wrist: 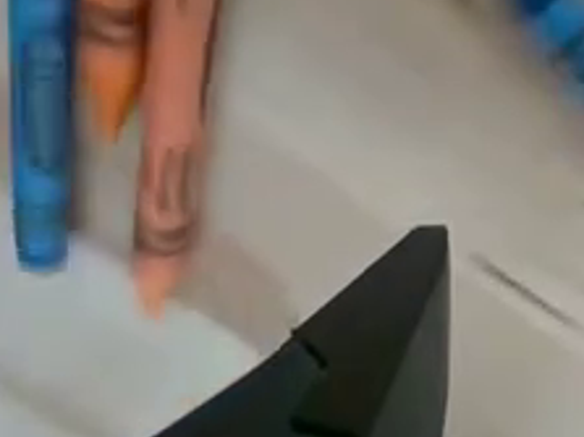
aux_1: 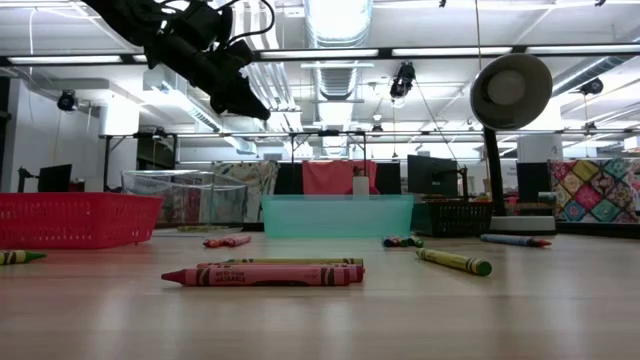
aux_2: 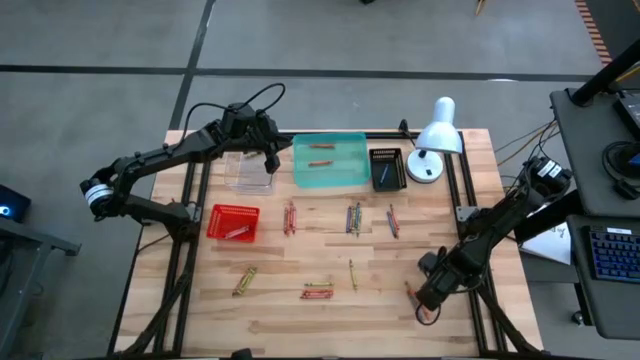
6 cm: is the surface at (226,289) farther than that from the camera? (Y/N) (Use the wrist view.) Y
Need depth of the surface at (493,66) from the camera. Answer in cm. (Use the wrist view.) 11.2 cm
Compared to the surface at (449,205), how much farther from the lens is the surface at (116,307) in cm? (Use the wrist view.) 4.0 cm
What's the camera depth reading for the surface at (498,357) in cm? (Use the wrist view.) 14.8 cm
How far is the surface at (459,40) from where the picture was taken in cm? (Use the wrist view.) 11.1 cm
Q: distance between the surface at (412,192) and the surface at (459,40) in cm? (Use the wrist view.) 2.8 cm
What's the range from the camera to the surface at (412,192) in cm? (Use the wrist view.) 13.0 cm
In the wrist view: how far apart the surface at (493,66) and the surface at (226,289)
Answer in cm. 6.7 cm
